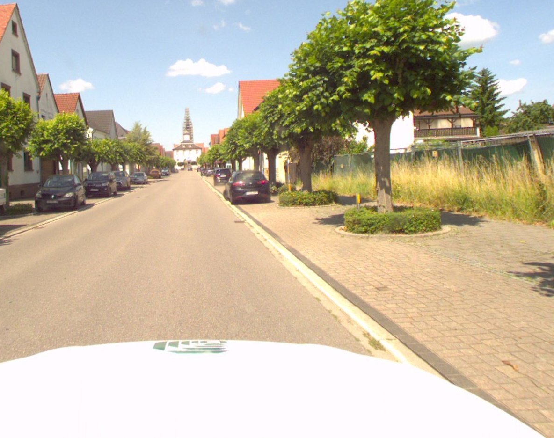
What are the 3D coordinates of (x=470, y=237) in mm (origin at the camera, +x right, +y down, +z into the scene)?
(3427, 270, 9445)

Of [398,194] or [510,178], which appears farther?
[398,194]

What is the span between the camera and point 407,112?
10.8 metres

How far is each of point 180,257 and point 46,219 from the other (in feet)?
31.4

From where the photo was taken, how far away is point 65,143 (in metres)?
23.7

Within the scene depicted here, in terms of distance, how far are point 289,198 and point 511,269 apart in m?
10.4

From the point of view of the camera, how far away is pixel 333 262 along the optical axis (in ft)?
25.1

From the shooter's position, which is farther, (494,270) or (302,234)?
(302,234)

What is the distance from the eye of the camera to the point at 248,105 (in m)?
56.5

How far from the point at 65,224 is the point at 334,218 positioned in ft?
26.8

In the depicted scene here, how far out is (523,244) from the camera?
8.54m

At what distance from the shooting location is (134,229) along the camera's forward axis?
11323mm

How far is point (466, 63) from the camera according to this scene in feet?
31.3

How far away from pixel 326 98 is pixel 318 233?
9.69 ft

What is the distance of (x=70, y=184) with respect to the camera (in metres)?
19.0

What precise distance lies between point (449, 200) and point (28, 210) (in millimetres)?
14692

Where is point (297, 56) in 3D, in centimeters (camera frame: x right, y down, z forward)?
(39, -350, 991)

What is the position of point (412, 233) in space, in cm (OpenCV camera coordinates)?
(255, 23, 987)

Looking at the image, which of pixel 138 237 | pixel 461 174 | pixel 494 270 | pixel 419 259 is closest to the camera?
pixel 494 270

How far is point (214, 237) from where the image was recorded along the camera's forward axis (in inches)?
405

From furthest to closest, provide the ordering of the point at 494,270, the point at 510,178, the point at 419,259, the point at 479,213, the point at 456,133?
the point at 456,133 → the point at 479,213 → the point at 510,178 → the point at 419,259 → the point at 494,270

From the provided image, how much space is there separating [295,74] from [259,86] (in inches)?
1999

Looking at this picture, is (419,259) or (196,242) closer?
(419,259)
